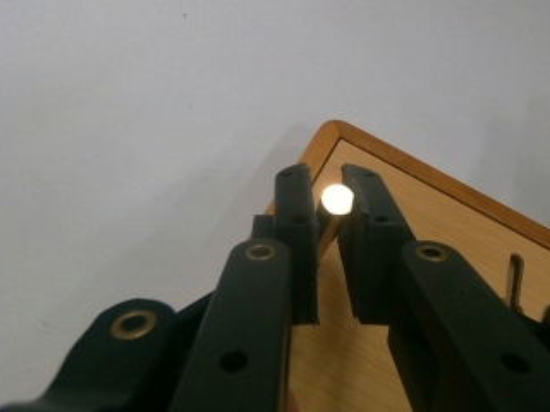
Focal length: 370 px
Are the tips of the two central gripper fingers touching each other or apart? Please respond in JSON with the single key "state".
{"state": "apart"}
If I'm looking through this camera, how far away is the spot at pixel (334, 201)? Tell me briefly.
About 96 millimetres from the camera.
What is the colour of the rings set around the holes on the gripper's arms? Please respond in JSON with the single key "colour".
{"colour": "brass"}
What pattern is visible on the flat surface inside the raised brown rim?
The surface shows a fine, streaked wood grain.
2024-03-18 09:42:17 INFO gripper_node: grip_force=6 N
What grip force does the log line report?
The log line reports a grip force of 6 N.
